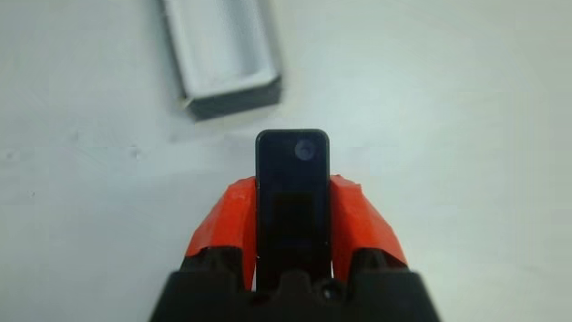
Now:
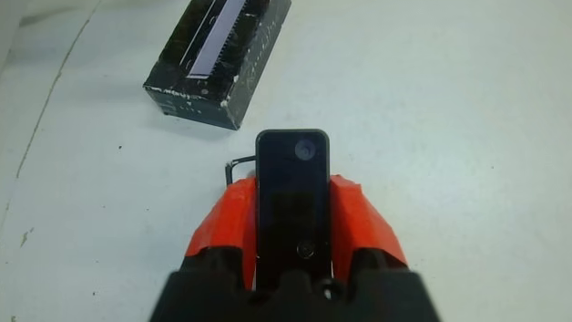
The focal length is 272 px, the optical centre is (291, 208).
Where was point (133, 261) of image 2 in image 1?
[46, 34]
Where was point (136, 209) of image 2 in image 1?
out of view
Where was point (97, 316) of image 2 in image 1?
[16, 89]
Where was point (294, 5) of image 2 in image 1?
out of view
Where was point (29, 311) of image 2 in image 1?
out of view
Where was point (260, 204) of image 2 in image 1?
moved
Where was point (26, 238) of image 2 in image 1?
out of view
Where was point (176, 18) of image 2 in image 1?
out of view
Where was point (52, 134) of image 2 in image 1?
out of view
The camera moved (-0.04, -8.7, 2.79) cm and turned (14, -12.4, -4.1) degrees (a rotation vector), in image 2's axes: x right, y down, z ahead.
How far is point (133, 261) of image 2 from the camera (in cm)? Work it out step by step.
Match in image 1: (46, 34)
Lens distortion: too large to triangulate
Depth by eye ≈ 14.8 cm
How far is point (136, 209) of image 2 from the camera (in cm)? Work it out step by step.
Match in image 1: out of view, so can't triangulate
Depth by eye ≈ 15.7 cm
